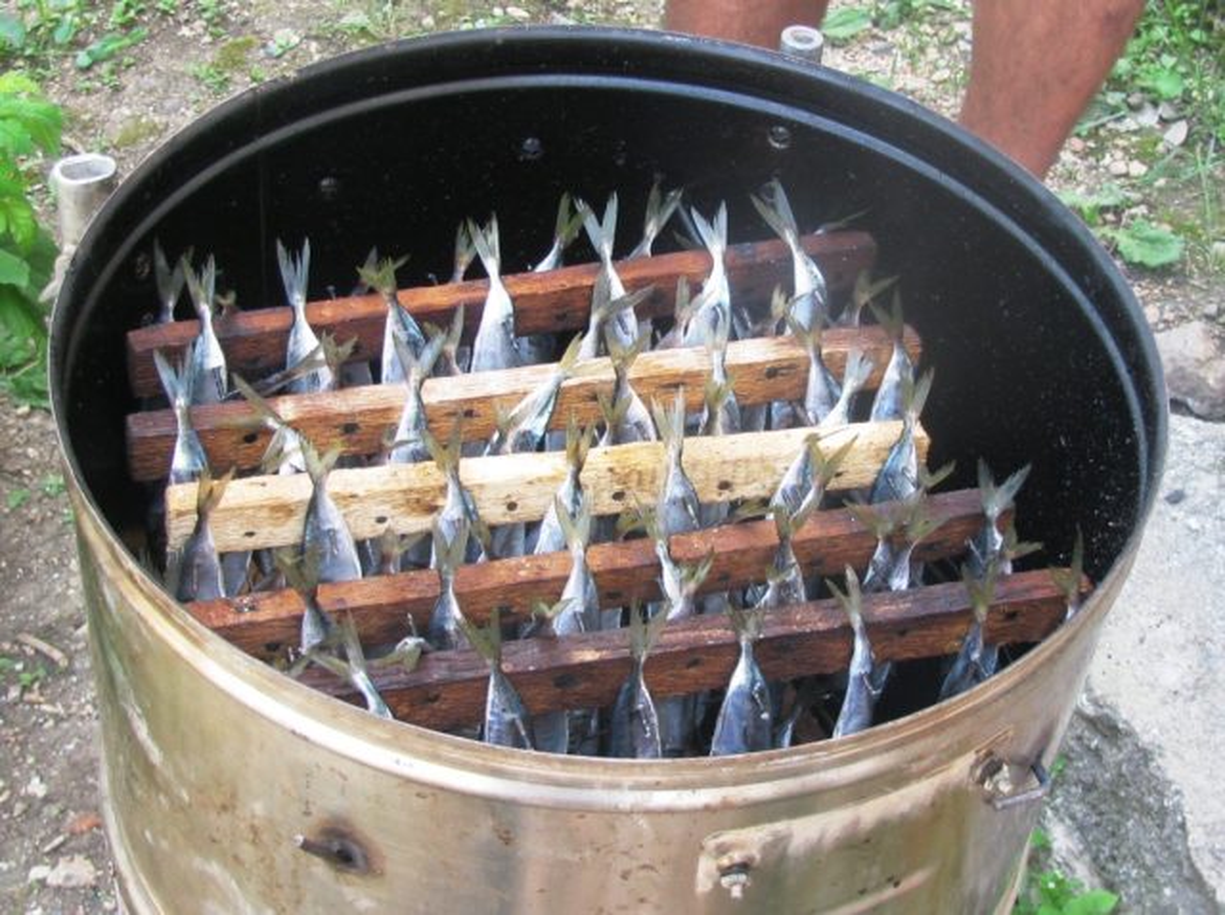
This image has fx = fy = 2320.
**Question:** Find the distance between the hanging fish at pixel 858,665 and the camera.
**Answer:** Approximately 44.9 in.

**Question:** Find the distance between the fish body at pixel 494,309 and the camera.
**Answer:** Approximately 50.2 in.

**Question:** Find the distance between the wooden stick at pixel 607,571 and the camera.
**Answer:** Approximately 45.4 in.

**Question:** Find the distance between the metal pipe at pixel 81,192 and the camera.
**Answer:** Approximately 51.4 in.

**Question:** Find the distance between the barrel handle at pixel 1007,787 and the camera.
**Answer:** Approximately 41.4 in.

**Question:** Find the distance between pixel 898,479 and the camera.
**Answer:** Approximately 48.1 in.

